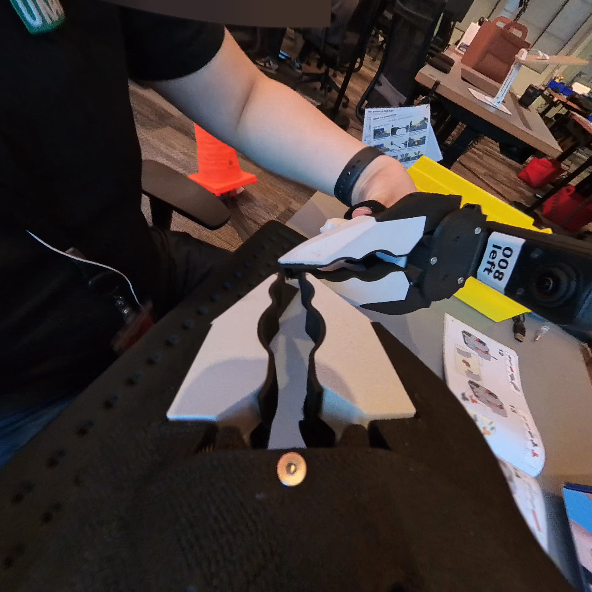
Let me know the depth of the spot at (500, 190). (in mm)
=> Somewhere near 2983 millimeters.
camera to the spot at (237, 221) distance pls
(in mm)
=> Its depth is about 1380 millimeters.
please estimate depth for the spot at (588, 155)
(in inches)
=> Around 140 inches.
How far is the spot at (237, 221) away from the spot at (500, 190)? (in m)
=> Just about 3.33 meters.
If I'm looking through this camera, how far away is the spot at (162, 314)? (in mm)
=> 399 millimeters, roughly.
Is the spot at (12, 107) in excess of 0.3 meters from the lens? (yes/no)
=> no
